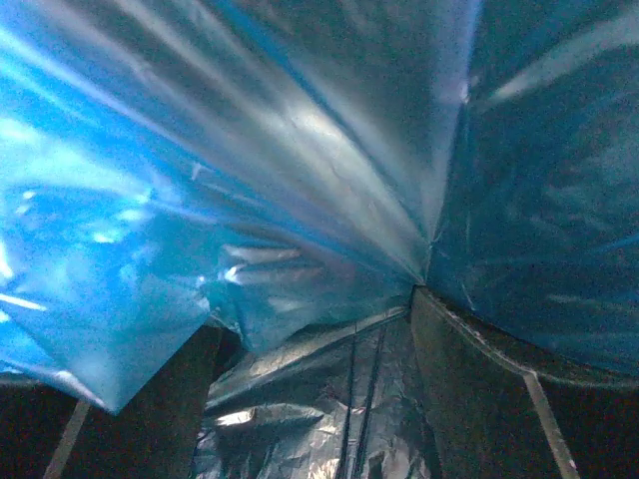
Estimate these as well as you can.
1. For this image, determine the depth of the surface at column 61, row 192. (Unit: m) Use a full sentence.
In camera coordinates, the surface at column 61, row 192 has a depth of 0.093 m.
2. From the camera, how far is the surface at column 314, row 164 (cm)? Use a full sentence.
The camera sees the surface at column 314, row 164 at a depth of 11.6 cm.
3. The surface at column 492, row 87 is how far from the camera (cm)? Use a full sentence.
The estimated depth of the surface at column 492, row 87 from the camera is 11.8 cm.
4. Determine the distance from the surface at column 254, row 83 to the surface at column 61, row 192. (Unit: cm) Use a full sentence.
Between the surface at column 254, row 83 and the surface at column 61, row 192, the distance is 5.7 cm.
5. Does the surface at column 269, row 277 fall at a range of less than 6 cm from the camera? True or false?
False.
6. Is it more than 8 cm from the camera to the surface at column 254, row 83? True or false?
True.
